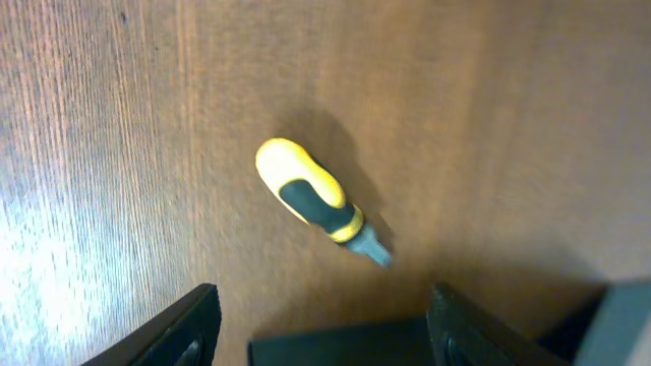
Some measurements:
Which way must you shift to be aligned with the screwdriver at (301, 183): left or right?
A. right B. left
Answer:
B.
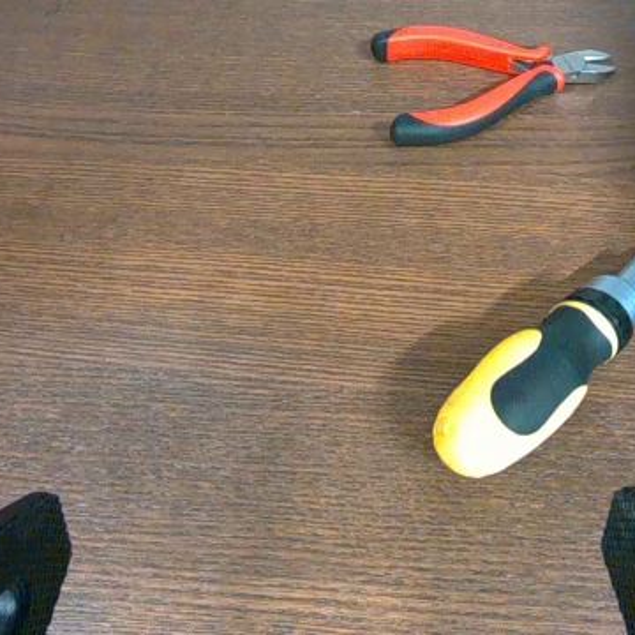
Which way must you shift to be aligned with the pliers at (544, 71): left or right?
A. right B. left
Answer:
A.
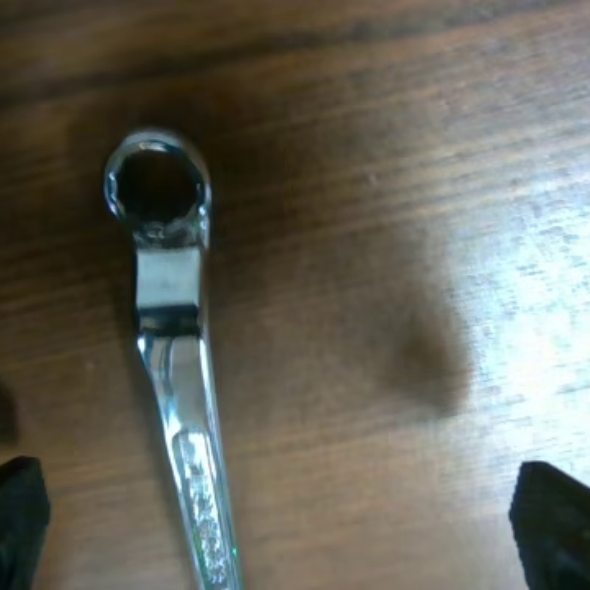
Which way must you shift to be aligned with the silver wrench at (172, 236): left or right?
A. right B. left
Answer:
B.
